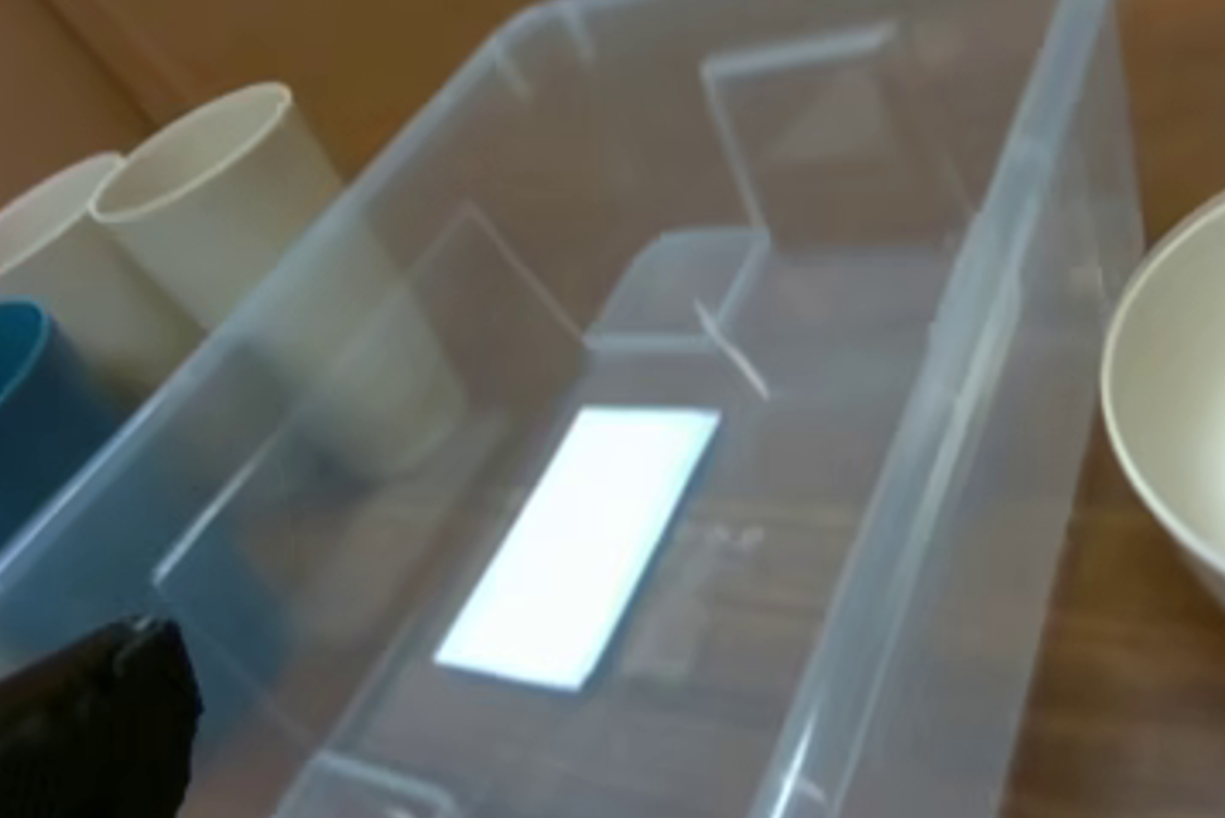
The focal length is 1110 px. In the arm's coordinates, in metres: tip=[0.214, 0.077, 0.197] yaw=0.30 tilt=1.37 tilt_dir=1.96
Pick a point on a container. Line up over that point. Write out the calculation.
Container: at (751, 207)
Where the gripper would land: below the picture
Error right in the picture ≈ -0.062 m
Error up in the picture ≈ 0.380 m
Picture right, in the arm's axes = (cos(yaw), sin(yaw)) = (cos(0.30), sin(0.30)) = (0.955, 0.296)
Picture up, in the arm's axes = (-sin(yaw), cos(yaw)) = (-0.296, 0.955)
Move = error right * picture right + error up * picture up = -0.062 * (0.955, 0.296) + 0.380 * (-0.296, 0.955) = (-0.172, 0.345) m
Target = tip + move = (0.214, 0.077) + (-0.172, 0.345) = (0.042, 0.422) m
Length of the move = sqrt((-0.172)^2 + 0.345^2) = 0.385 m
Lined up already (within 0.02 m)? 0.385 >= 0.02, so no
